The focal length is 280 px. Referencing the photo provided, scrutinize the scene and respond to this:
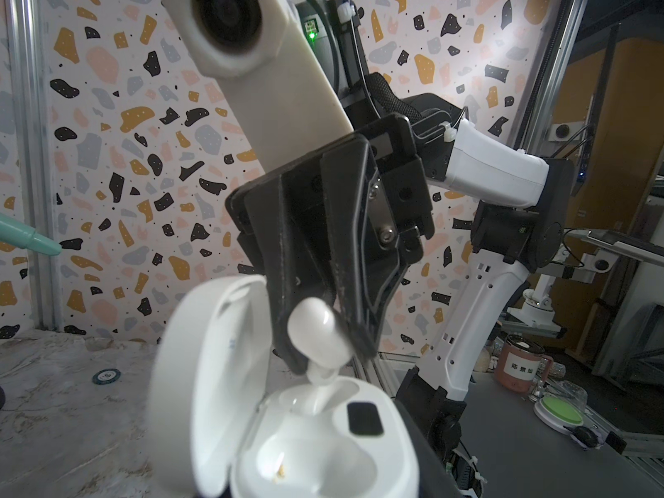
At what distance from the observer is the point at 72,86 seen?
557mm

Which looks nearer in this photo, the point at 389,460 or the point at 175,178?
the point at 389,460

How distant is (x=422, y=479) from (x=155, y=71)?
751 millimetres

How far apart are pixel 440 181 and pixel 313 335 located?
213 millimetres

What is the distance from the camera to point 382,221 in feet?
0.437

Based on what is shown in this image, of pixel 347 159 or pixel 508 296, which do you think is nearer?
pixel 347 159

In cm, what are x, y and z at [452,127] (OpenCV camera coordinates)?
(10.2, -9.6, 24.5)

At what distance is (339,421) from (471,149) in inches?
10.79

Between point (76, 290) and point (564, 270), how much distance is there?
114.9 centimetres

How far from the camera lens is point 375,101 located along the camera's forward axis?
0.218 metres

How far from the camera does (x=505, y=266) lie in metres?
0.373

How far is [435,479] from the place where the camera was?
6.1cm

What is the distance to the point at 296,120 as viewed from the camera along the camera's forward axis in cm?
13.0

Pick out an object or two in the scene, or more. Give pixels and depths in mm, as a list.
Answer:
- white earbud (316,332): 74 mm

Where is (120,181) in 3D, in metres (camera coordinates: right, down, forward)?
(-0.465, -0.138, 0.606)

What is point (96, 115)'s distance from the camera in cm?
57.4

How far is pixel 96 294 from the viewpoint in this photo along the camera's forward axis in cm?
64.4

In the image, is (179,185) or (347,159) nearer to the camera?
(347,159)
